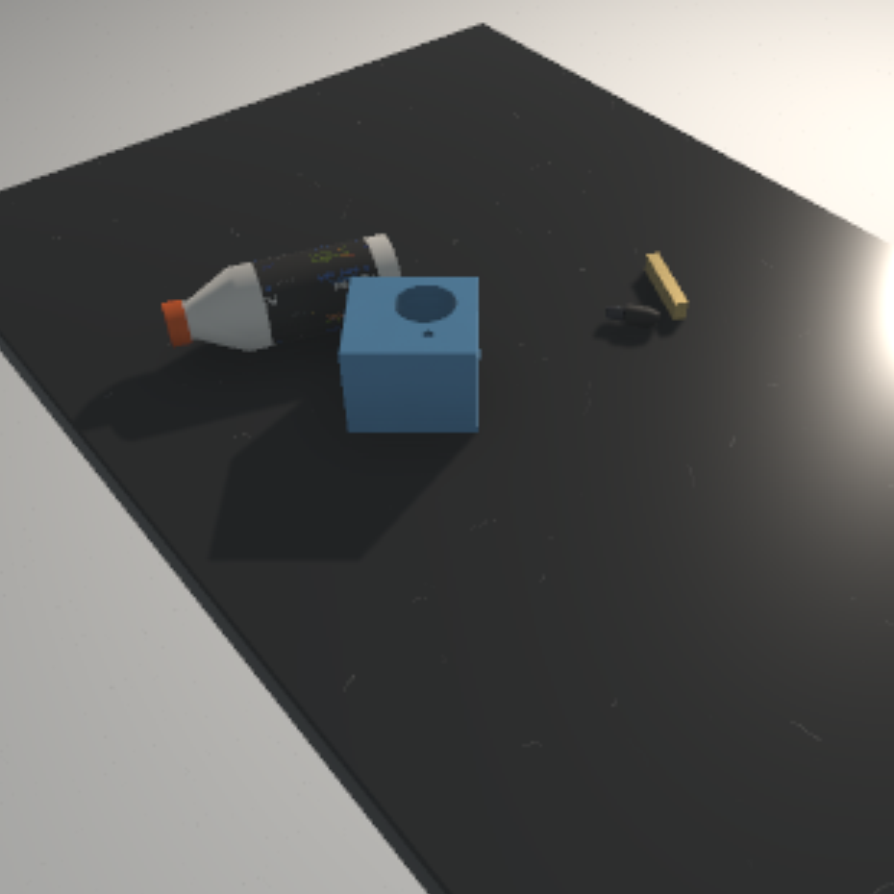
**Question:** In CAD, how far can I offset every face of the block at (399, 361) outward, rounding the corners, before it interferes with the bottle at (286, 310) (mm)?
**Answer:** Approx. 11 millimeters.

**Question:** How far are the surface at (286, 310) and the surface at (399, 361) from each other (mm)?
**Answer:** Approx. 113 millimeters.

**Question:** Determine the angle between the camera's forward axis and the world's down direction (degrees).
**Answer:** Approx. 46°.

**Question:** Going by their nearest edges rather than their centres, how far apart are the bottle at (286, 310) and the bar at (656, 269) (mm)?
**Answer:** Approx. 187 millimeters.

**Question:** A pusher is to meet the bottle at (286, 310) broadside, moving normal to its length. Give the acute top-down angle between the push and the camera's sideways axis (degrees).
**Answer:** Approx. 73°.

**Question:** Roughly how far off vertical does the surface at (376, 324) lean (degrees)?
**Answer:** Approx. 90°.

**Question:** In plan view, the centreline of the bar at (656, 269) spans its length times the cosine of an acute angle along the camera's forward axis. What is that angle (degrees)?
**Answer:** Approx. 10°.

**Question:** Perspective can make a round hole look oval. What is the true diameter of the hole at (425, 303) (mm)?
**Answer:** Approx. 40 millimeters.

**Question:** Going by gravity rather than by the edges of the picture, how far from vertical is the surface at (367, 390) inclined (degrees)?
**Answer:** Approx. 0°.

